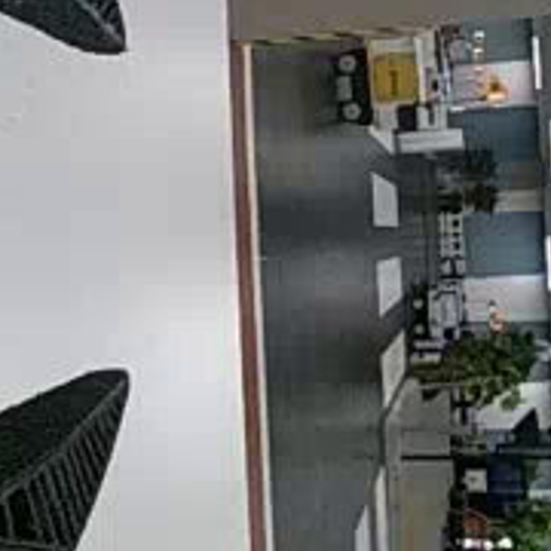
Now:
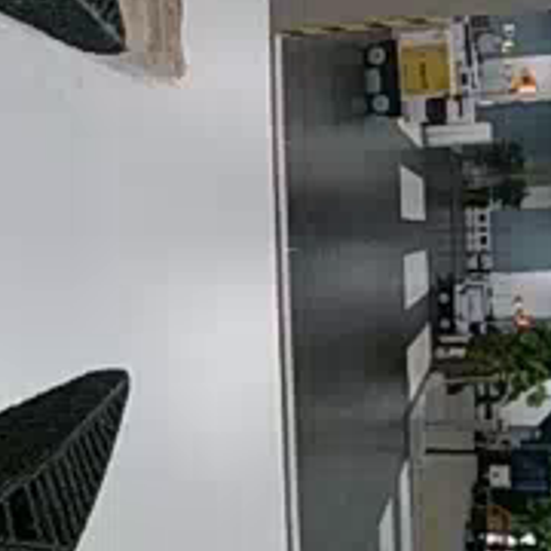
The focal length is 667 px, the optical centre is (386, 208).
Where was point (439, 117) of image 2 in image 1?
[410, 124]
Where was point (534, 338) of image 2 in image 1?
[508, 342]
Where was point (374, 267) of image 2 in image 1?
[349, 274]
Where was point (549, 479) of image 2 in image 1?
[525, 482]
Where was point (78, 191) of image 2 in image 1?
[31, 218]
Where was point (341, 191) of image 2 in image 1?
[312, 199]
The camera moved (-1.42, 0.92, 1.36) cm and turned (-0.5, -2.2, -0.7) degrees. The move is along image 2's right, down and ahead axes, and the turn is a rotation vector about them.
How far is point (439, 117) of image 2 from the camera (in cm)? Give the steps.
Same point in image 1: (410, 124)
Lens distortion: small
Corrected for the turn = (410, 124) rotated by (0.5, 2.2, 0.7) degrees = (437, 118)
Parallax in x = 437 − 439 = -2 px, too small to triangulate
Depth ≈ 550.9 cm
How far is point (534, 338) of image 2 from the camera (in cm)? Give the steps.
Same point in image 1: (508, 342)
Lens distortion: small
Corrected for the turn = (508, 342) rotated by (0.5, 2.2, 0.7) degrees = (533, 339)
Parallax in x = 533 − 534 = -1 px, too small to triangulate
Depth ≈ 906.1 cm
